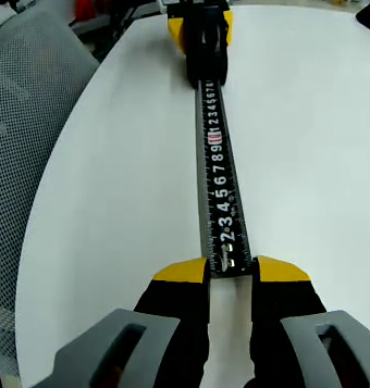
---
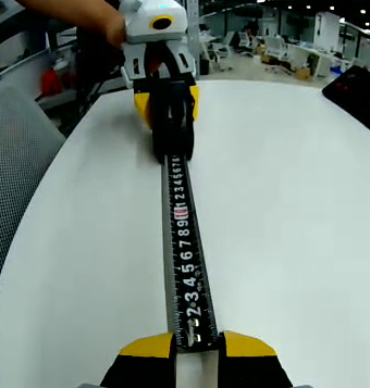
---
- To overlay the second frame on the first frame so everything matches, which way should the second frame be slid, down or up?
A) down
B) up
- B)
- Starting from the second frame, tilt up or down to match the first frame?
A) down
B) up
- A)
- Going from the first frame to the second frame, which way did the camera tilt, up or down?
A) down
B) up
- B)
